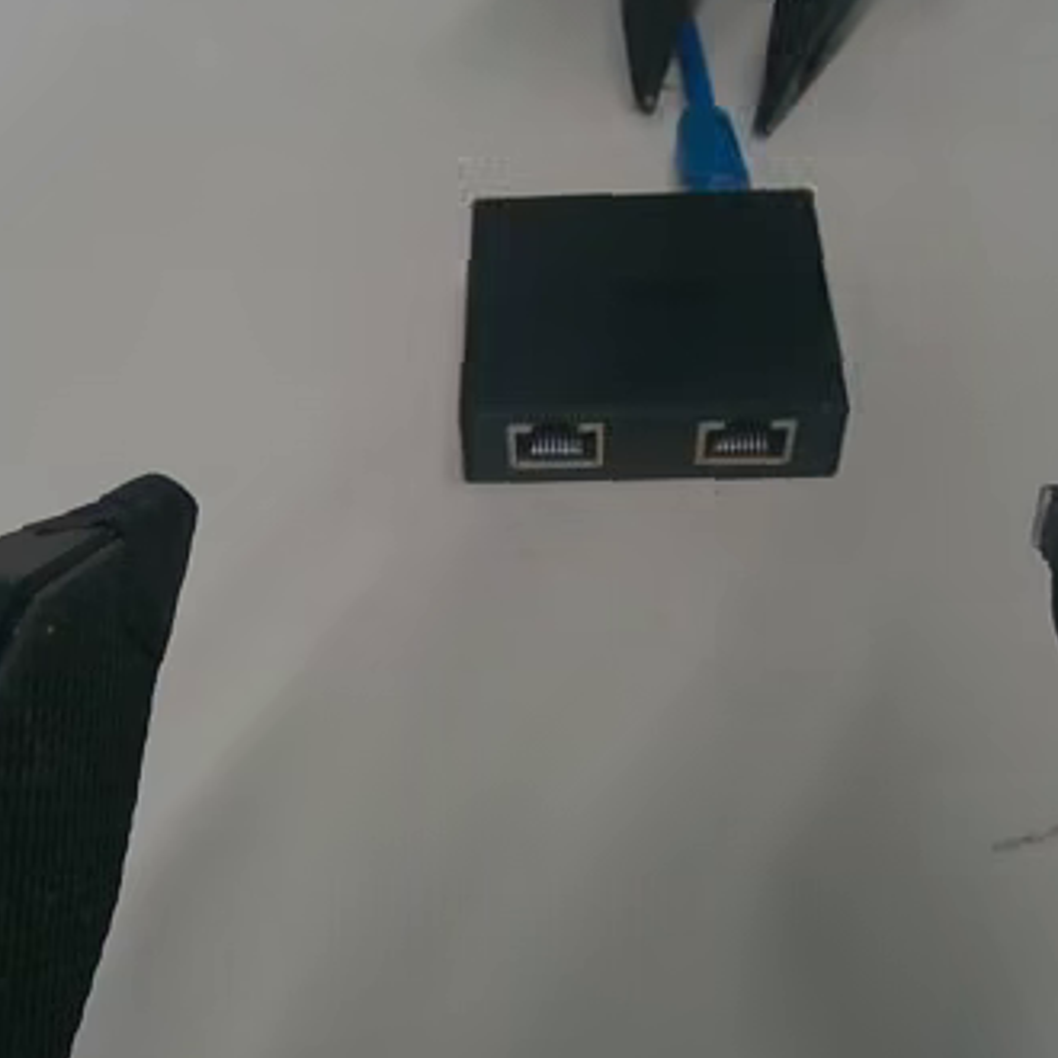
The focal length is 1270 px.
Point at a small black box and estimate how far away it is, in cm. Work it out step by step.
Pixel: (649, 331)
Edges: (467, 339), (836, 333)
Apparent size = √((836 - 467)² + (339 - 333)²) = 369 px
Actual size ≈ 5.2 cm
Distance = focal length × actual size / apparent size = 1270 × 5.2 / 369 = 17.9 cm
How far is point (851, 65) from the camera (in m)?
0.233
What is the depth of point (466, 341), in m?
0.181
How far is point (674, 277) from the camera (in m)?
0.185
